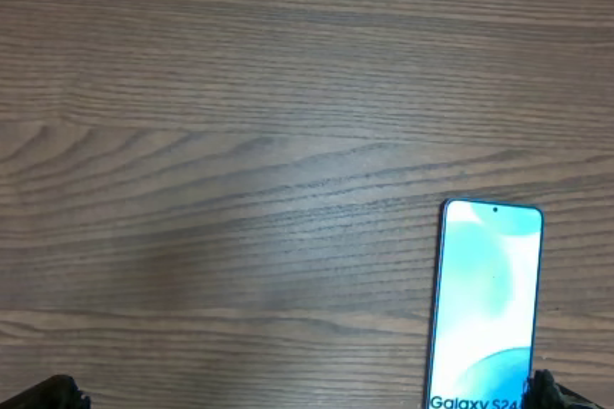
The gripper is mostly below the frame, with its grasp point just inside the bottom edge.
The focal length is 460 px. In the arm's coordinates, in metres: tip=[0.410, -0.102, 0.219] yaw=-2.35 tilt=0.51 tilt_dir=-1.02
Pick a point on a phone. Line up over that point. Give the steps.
Phone: at (486, 285)
Where the gripper would land: (264, 298)
Error right in the image ≈ 0.157 m
Error up in the image ≈ 0.009 m
Image right, in the arm's axes = (cos(yaw), sin(yaw)) = (cos(-2.35), sin(-2.35)) = (-0.703, -0.711)
Image up, in the arm's axes = (-sin(yaw), cos(yaw)) = (0.711, -0.703)
Move = error right × image right + error up × image up = 0.157 × (-0.703, -0.711) + 0.009 × (0.711, -0.703) = (-0.104, -0.118) m
Target = tip + move = (0.410, -0.102) + (-0.104, -0.118) = (0.306, -0.220) m
Distance to move = √((-0.104)² + (-0.118)²) = 0.157 m
Already lined up (within 0.02 m)? 0.157 ≥ 0.02, so no
